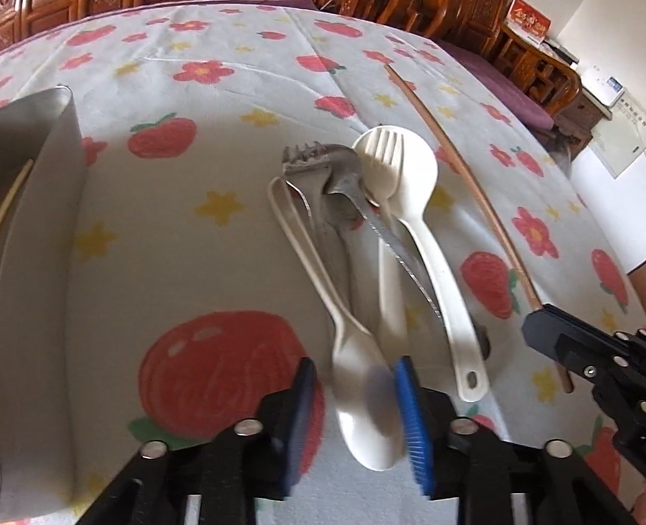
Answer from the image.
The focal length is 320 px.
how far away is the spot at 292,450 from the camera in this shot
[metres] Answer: 0.074
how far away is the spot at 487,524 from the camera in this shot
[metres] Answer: 0.038
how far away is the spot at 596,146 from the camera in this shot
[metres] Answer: 1.148
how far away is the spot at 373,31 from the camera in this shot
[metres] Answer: 0.456
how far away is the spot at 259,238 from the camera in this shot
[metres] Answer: 0.162
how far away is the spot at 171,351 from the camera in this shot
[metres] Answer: 0.121
